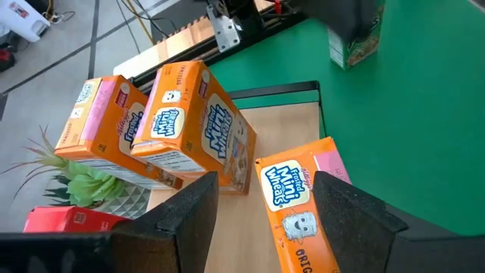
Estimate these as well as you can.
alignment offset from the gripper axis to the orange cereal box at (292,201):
1 cm to the right / 1 cm down
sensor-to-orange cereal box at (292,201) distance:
11 cm
